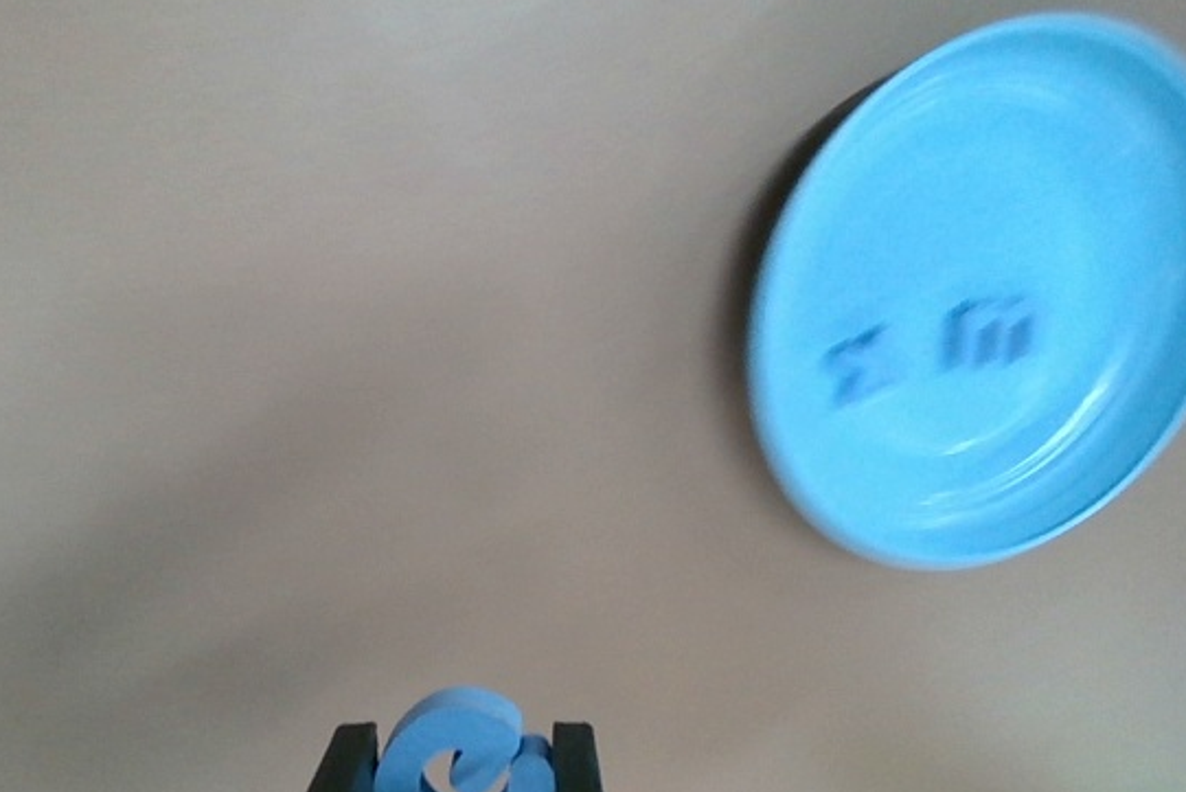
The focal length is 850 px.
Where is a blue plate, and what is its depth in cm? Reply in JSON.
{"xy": [983, 314], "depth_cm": 32.8}
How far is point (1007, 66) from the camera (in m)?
0.291
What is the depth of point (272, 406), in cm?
28.9
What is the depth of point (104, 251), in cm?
26.4
